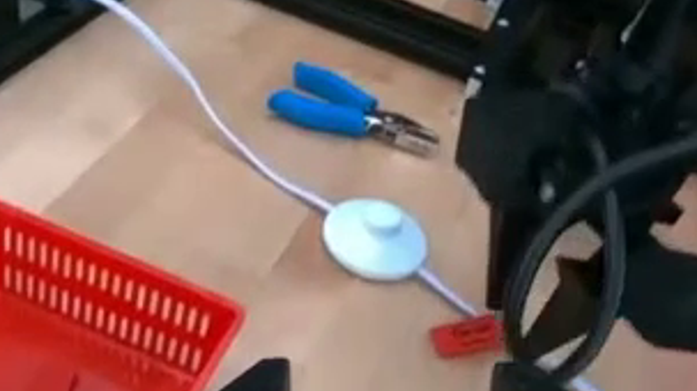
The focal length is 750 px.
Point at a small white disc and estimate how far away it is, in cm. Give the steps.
Position in the image: (373, 240)
Edge pixels: (323, 239), (424, 239)
Span in the image = 424 - 323 = 101 px
True span: about 6.8 cm
Depth = focal length * true span / span in the image = 750 * 6.8 / 101 = 50.5 cm
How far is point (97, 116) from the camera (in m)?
0.538
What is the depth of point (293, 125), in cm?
58.2
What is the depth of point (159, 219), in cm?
47.9
